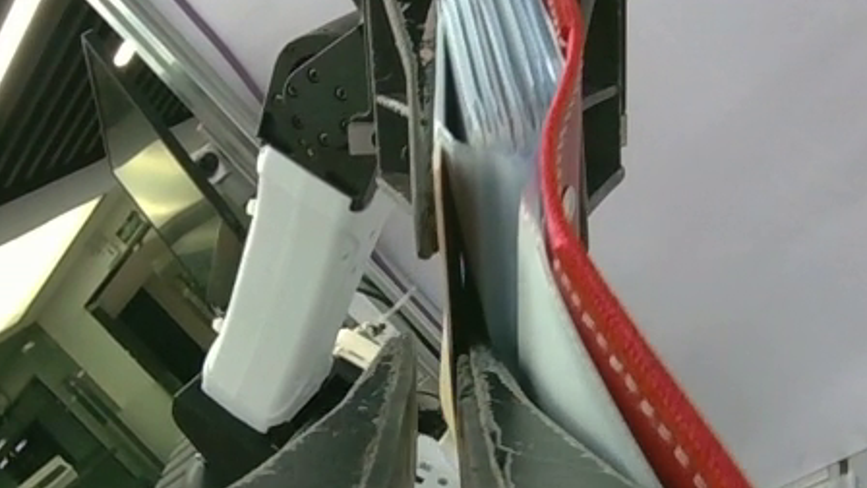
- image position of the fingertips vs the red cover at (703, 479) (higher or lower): higher
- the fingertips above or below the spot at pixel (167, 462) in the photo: above
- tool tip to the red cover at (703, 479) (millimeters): 65
